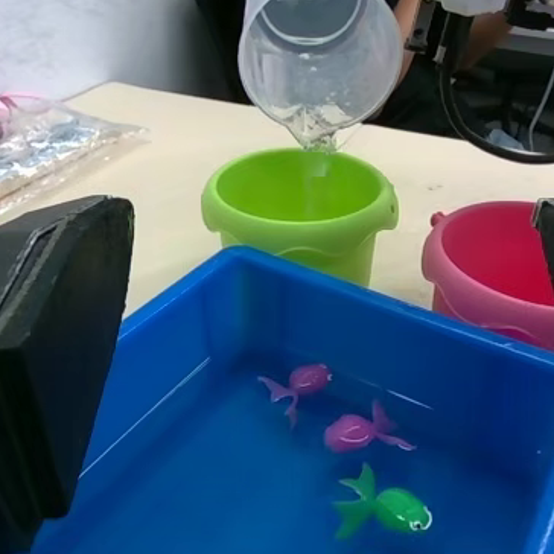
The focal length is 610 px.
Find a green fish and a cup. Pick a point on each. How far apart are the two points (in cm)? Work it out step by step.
Green fish: at (401, 512), depth ≈ 24.0 cm
Cup: at (314, 207), depth ≈ 39.8 cm
Gap in the image plane ≈ 13.6 cm
Depth gap = 39.8 − 24.0 = 15.8 cm
Distance = √(gap in the image plane² + depth gap²) = √(13.6² + 15.8²) = 20.8 cm
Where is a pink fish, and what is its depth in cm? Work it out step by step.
Position in the image: (306, 379)
Edge pixels: (273, 403), (318, 364)
Size in the image = √((318 − 273)² + (403 − 364)²) = 60 px
True size ≈ 3.2 cm
Distance from the camera = focal length × true size ÷ size in the image = 610 × 3.2 ÷ 60 = 32.5 cm
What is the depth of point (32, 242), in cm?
6.9
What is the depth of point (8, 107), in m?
0.66
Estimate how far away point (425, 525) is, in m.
0.24
